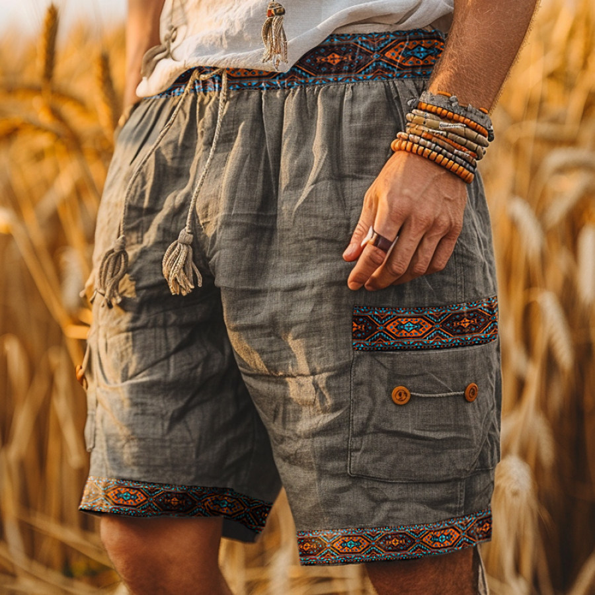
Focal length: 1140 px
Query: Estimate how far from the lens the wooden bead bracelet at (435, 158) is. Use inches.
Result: Looks like 38.9 inches.
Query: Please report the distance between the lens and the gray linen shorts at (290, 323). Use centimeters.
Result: Depth: 104.1 centimeters.
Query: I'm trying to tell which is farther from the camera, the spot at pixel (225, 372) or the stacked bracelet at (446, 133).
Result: Probably the spot at pixel (225, 372).
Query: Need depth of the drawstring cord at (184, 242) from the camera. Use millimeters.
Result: Roughly 1066 millimeters from the viewpoint.
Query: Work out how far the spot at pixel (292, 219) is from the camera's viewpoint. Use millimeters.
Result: Maybe 1041 millimeters.
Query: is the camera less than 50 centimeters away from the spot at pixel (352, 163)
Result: no
